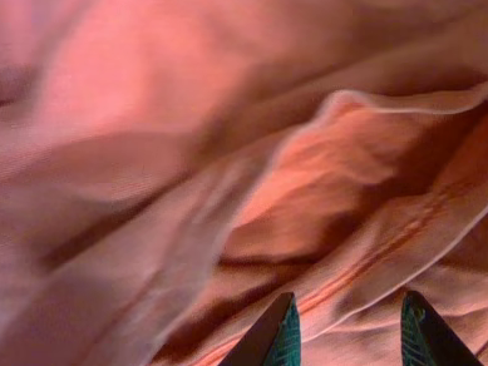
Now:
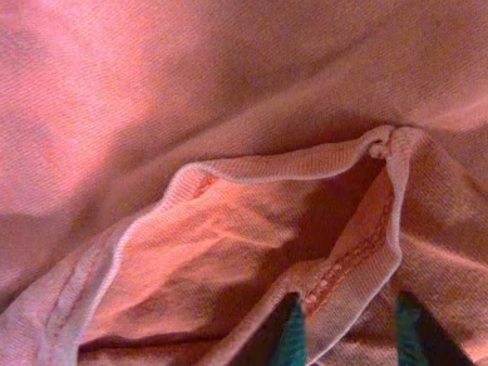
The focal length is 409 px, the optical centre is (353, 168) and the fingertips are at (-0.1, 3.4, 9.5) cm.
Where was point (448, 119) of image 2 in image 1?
out of view
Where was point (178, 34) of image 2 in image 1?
out of view
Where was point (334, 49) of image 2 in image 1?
[456, 13]
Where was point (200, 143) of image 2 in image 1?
[330, 81]
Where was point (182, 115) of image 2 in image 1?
[315, 57]
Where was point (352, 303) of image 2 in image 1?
[456, 228]
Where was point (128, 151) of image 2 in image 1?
[260, 84]
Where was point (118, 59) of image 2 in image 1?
[268, 3]
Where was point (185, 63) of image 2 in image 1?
[324, 13]
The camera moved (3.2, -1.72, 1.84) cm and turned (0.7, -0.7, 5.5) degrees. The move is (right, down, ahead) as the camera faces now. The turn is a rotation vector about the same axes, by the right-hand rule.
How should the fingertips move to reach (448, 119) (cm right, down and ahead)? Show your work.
In image 1: out of view, so can't triangulate
Depth: about 10.7 cm
Right of the camera = (x - centre x) * depth / focal length = (448 - 353) * 10.7 / 409 = 2.5 cm
Down from the camera = (y - centre y) * depth / focal length = (119 - 168) * 10.7 / 409 = -1.3 cm
Offset = (right, down, depth) - fingertips = (2.5, -1.3, 10.7) - (-0.1, 3.4, 9.5) = (2.6, -4.7, 1.2) cm
Between the fingers? no
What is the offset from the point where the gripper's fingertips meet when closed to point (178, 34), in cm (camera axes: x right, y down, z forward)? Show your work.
In image 1: out of view, so can't triangulate
Depth: about 10.1 cm
Right of the camera = (x - centre x) * depth / focal length = (178 - 353) * 10.1 / 409 = -4.3 cm
Down from the camera = (y - centre y) * depth / focal length = (34 - 168) * 10.1 / 409 = -3.3 cm
Offset = (right, down, depth) - fingertips = (-4.3, -3.3, 10.1) - (-0.1, 3.4, 9.5) = (-4.2, -6.7, 0.6) cm
Between the fingers? no
